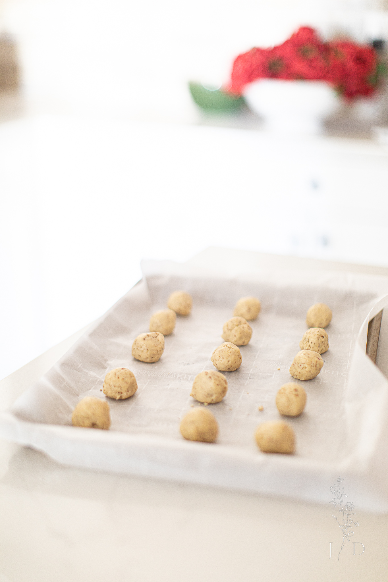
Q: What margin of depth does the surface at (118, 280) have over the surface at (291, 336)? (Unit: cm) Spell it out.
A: One hundred one centimetres.
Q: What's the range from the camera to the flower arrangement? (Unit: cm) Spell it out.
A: Two hundred thirty-four centimetres.
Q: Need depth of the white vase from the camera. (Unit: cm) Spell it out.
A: Two hundred thirty-seven centimetres.
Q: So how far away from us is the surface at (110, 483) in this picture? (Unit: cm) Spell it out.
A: One hundred nine centimetres.
